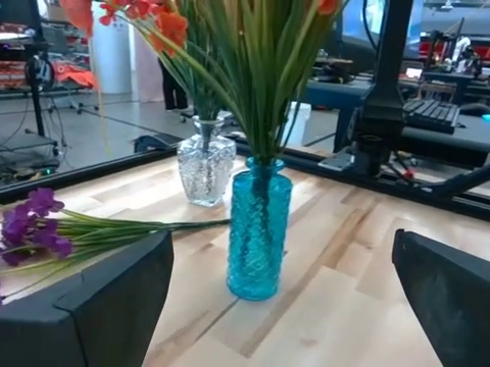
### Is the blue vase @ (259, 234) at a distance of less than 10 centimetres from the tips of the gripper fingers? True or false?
False

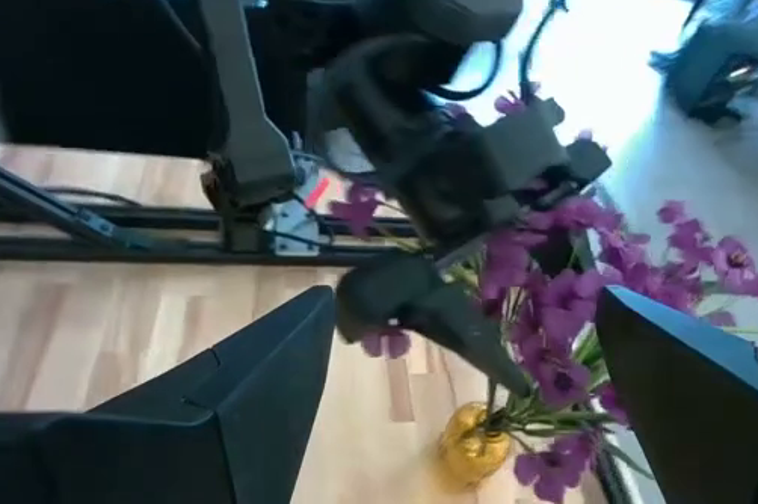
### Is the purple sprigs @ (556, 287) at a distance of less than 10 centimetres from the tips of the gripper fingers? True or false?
False

